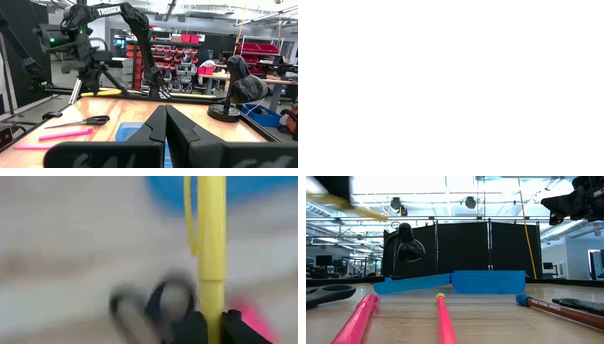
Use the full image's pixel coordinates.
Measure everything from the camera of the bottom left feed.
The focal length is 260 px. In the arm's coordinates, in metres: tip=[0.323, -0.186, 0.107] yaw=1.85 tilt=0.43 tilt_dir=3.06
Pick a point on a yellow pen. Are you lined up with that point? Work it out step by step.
Yellow pen: at (211, 224)
Going straight down, the gripper lands at: (176, 304)
Error right in the picture ~ -0.003 m
Error up in the picture ~ 0.035 m
Picture right, in the arm's axes = (cos(yaw), sin(yaw)) = (cos(1.85), sin(1.85)) = (-0.276, 0.961)
Picture up, in the arm's axes = (-sin(yaw), cos(yaw)) = (-0.961, -0.276)
Move = error right * picture right + error up * picture up = -0.003 * (-0.276, 0.961) + 0.035 * (-0.961, -0.276) = (-0.033, -0.013) m
Target = tip + move = (0.323, -0.186) + (-0.033, -0.013) = (0.290, -0.199) m
Length of the move = sqrt((-0.033)**2 + (-0.013)**2) = 0.035 m
Lined up (within 0.02 m)? 0.035 >= 0.02, so no
